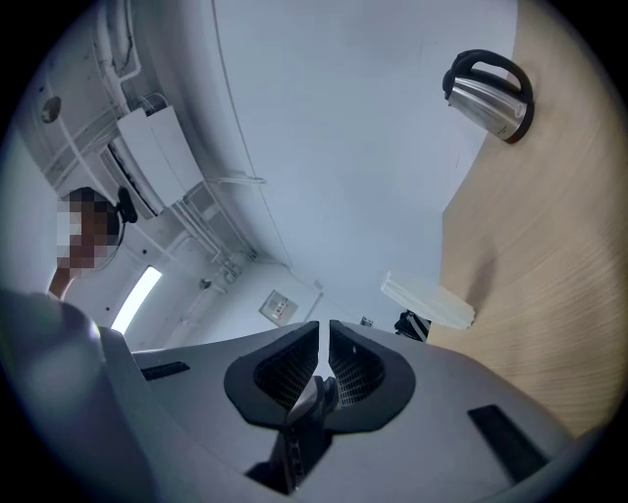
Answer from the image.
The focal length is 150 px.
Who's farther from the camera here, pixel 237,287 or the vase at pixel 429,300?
pixel 237,287
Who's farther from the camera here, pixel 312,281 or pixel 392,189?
pixel 312,281
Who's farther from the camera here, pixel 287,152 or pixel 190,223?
pixel 190,223
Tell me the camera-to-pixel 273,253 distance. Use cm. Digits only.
243
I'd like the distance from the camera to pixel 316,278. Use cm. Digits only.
220
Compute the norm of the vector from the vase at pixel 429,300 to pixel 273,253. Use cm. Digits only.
241
